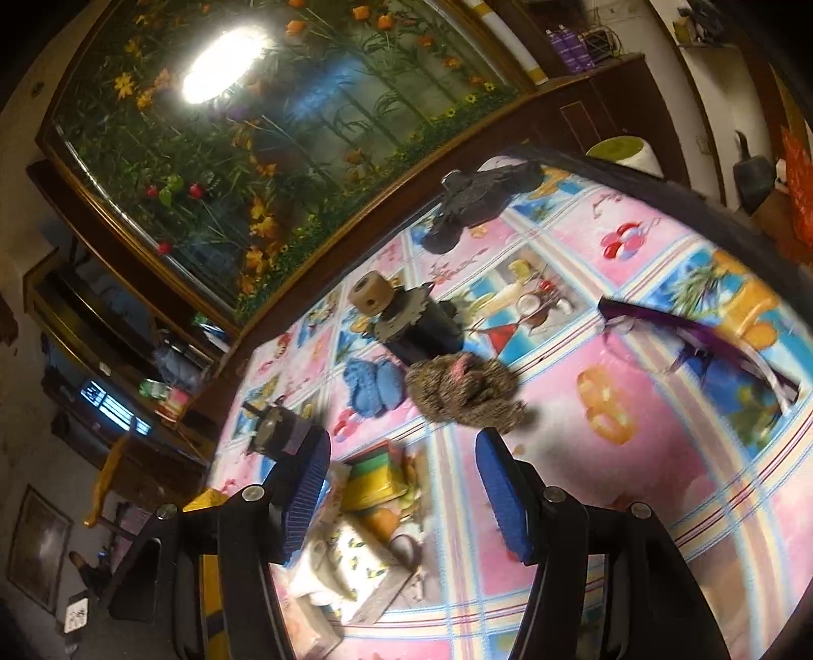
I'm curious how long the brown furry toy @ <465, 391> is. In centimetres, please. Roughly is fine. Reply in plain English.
My estimate is 7 centimetres.
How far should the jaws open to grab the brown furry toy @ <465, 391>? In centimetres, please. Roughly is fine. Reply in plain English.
Something like 4 centimetres.
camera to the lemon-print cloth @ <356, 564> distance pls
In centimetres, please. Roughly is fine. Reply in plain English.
16 centimetres, roughly.
